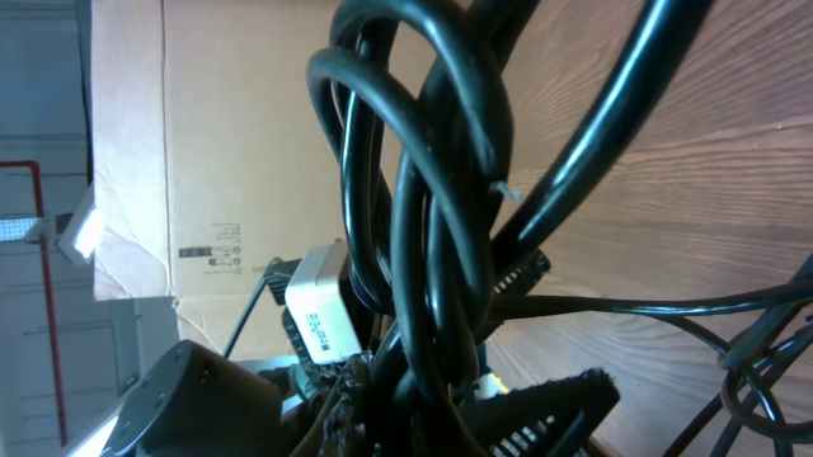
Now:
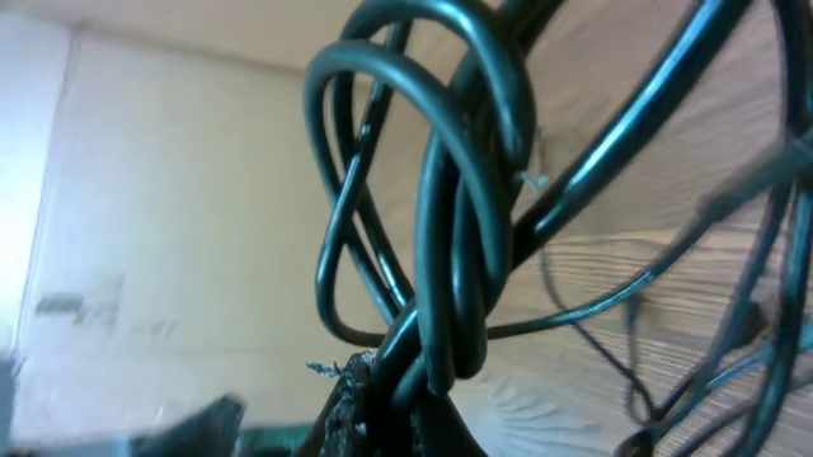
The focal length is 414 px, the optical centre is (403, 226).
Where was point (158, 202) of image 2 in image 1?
[257, 152]
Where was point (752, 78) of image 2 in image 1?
out of view
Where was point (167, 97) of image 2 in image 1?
[248, 47]
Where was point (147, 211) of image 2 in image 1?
[250, 162]
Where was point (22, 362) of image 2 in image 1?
[176, 301]
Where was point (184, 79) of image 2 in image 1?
[261, 26]
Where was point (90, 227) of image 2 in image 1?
[205, 182]
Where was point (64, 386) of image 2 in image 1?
[210, 320]
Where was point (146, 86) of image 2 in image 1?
[229, 40]
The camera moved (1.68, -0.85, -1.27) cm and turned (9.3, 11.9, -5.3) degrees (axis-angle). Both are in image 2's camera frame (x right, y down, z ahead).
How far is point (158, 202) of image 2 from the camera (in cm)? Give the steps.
In image 1: (257, 152)
Lens distortion: small
Without the rotation = (257, 152) rotated by (-9.3, -11.9, 5.3) degrees = (160, 198)
Shift in y = 198 - 202 = -4 px, too small to triangulate
Depth ~ 84.8 cm
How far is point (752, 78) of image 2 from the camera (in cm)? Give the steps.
In image 1: out of view, so can't triangulate
Depth ~ 25.6 cm
